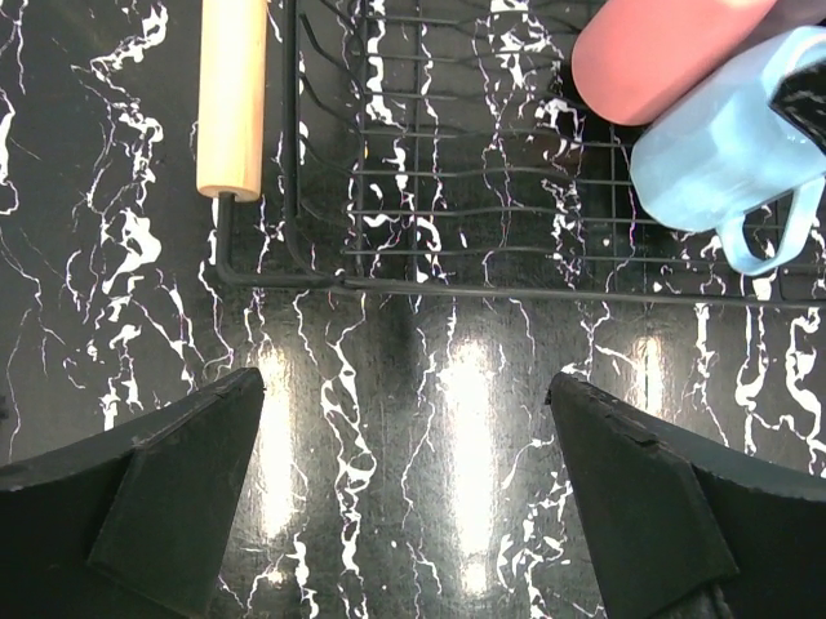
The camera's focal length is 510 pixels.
The light blue cup located at x=718, y=155 closer than 0.5 m to the fingertips? (Y/N)
Answer: Y
